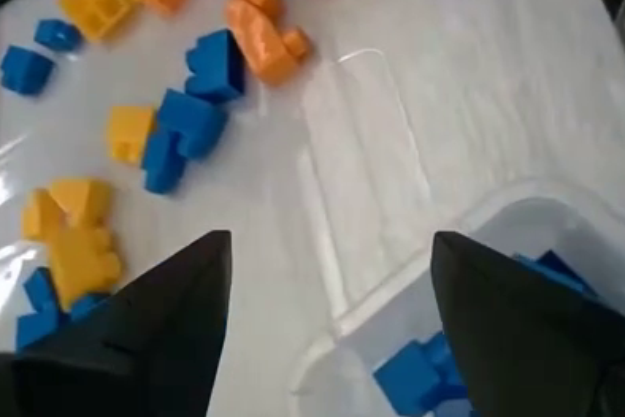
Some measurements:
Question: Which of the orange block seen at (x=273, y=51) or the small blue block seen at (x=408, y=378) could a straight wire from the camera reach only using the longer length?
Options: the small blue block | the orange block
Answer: the orange block

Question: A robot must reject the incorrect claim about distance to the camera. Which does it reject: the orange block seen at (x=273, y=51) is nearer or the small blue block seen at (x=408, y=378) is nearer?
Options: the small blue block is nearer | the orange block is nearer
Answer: the orange block is nearer

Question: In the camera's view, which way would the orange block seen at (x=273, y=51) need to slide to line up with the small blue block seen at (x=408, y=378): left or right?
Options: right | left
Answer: right

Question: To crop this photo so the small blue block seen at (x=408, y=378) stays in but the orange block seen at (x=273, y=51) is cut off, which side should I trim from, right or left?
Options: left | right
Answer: left

